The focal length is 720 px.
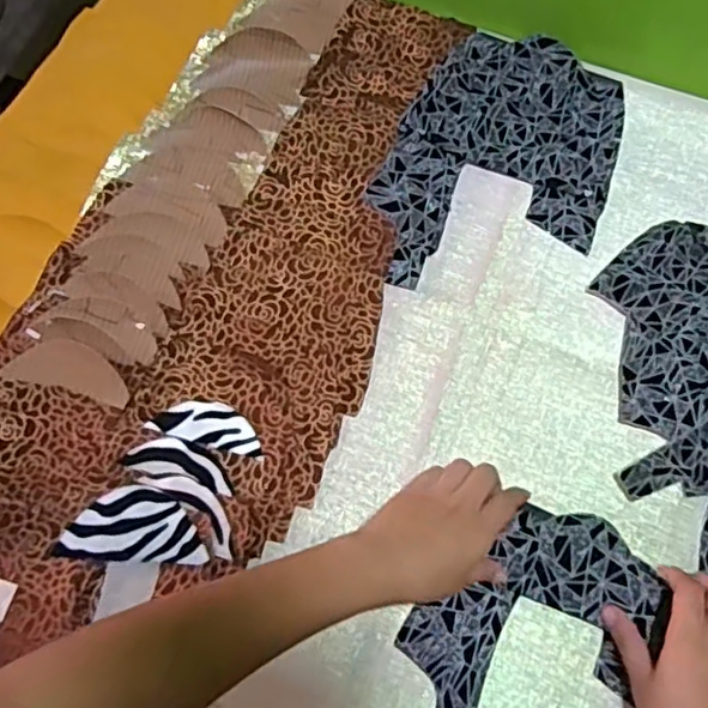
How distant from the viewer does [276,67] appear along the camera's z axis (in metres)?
0.649

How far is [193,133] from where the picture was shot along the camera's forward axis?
63.7 cm

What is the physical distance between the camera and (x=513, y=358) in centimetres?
57.1

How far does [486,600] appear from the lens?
52.2 cm

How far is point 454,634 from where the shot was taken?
518mm

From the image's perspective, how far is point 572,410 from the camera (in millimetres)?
555

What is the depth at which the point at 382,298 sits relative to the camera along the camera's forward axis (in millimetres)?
588

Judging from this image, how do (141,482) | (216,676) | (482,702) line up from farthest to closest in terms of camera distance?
(141,482)
(482,702)
(216,676)

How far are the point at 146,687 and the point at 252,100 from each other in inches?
18.73

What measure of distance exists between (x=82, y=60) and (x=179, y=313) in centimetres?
26.7

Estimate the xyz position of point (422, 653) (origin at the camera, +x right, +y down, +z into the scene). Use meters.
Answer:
(0.049, 0.205, 0.515)

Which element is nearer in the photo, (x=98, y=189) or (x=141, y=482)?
(x=141, y=482)

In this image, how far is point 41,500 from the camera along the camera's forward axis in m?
0.559

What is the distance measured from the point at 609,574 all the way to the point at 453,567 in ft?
0.411

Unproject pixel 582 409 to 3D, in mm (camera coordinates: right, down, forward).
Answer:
(178, 42, 553)

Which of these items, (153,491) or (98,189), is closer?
(153,491)

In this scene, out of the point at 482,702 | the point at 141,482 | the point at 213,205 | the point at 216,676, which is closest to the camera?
the point at 216,676

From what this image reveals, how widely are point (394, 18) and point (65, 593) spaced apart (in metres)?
0.552

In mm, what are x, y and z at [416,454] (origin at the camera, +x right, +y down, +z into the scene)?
(49, 76, 559)

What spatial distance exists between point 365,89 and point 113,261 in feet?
0.875

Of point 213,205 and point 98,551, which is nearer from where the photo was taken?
point 98,551

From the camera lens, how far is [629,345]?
1.821ft

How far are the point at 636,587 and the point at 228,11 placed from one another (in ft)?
1.994
